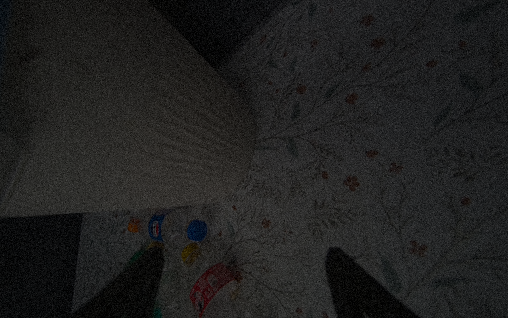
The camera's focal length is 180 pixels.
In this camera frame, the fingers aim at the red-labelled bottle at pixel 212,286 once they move down.
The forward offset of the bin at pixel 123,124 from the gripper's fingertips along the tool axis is 7.3 centimeters.
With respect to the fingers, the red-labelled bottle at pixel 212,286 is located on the left.
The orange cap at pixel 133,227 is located 40.6 centimeters from the end effector's fingertips.
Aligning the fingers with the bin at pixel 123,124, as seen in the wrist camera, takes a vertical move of 4.5 centimeters up.
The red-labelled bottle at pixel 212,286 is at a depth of 23.6 centimeters.
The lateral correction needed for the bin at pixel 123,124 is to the left.
